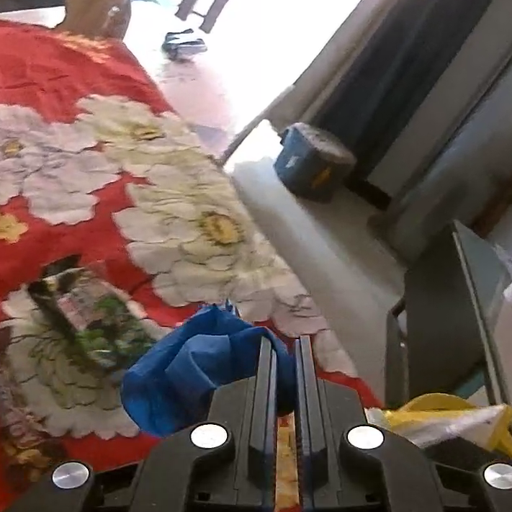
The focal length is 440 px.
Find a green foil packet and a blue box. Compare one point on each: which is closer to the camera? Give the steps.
Green foil packet: at (91, 318), depth ≈ 22.8 cm
Blue box: at (315, 160), depth ≈ 186.6 cm
Compare the depths: 22.8 < 186.6
Closer: green foil packet
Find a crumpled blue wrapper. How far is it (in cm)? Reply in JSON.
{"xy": [189, 372], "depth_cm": 12.4}
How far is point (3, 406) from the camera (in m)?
0.17
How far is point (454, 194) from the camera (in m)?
1.87
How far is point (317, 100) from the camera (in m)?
2.06
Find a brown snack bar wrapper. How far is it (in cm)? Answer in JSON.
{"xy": [19, 415], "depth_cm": 16.8}
